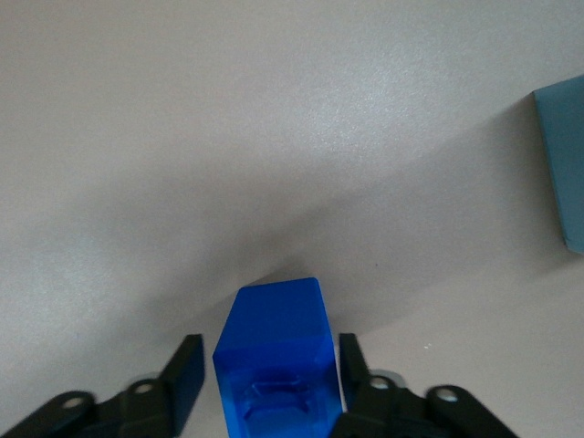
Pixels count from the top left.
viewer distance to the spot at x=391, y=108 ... 0.186 m
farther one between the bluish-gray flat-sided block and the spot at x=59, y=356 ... the spot at x=59, y=356
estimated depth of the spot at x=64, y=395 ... 0.101 m
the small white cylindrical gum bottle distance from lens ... not in frame
